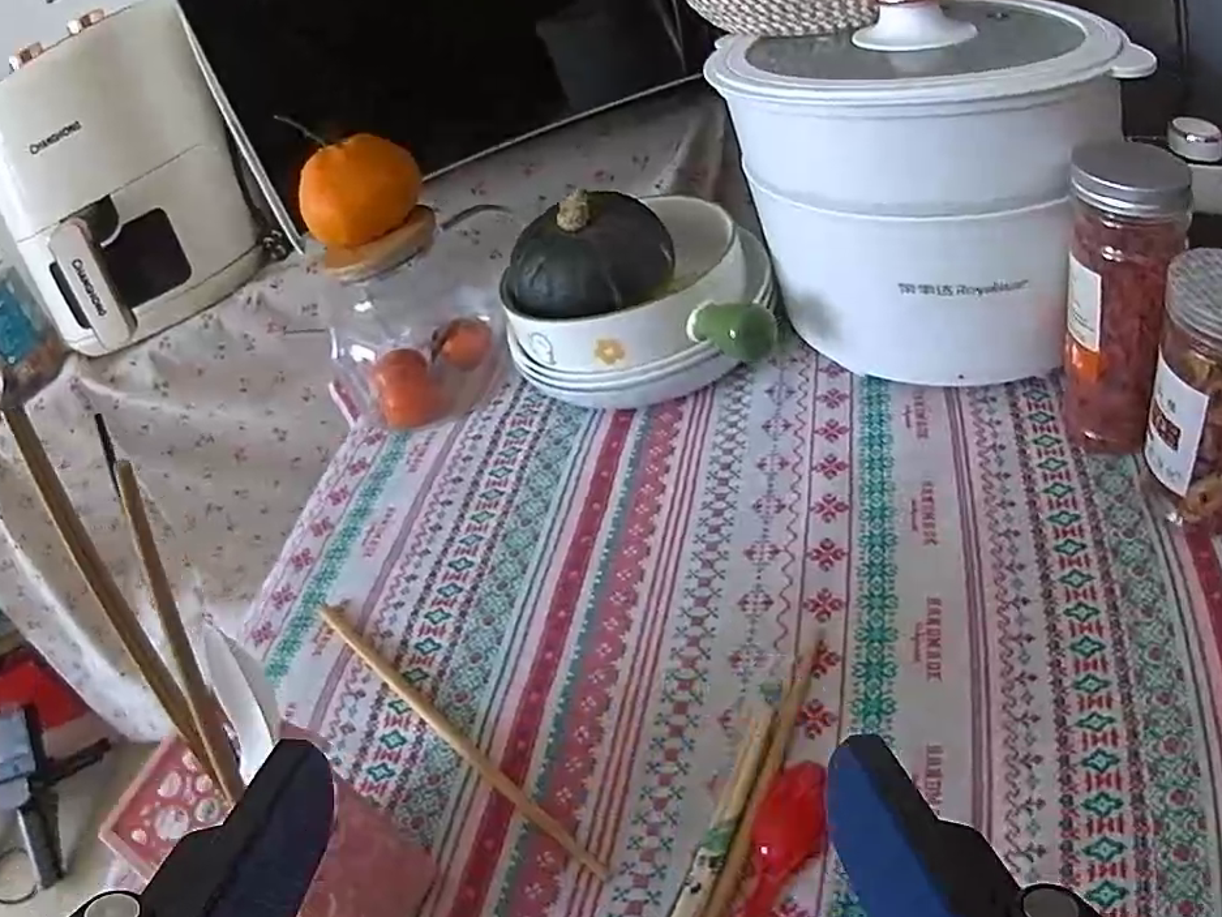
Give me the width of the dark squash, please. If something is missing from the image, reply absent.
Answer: ~9.8 centimetres
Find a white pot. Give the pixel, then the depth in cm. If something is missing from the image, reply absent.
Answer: column 916, row 248, 33.9 centimetres
